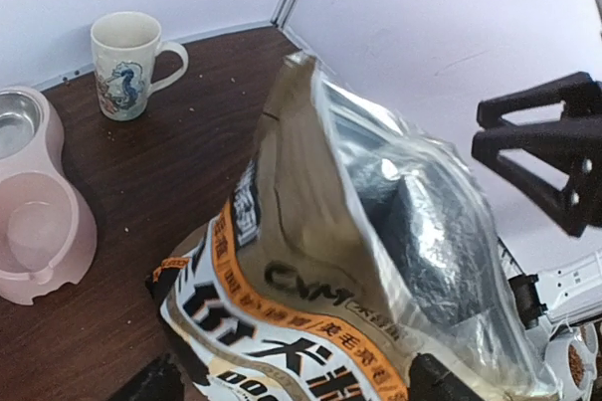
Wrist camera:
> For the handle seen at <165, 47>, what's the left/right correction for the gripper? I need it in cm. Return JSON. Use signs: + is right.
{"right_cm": -16.8}
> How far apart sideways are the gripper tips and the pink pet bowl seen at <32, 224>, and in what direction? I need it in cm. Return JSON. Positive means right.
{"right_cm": -31.8}
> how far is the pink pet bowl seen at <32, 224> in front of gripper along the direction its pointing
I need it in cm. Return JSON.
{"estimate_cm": 21.6}
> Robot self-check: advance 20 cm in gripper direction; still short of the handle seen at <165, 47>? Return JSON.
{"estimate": true}
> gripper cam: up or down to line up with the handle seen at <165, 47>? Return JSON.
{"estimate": "up"}
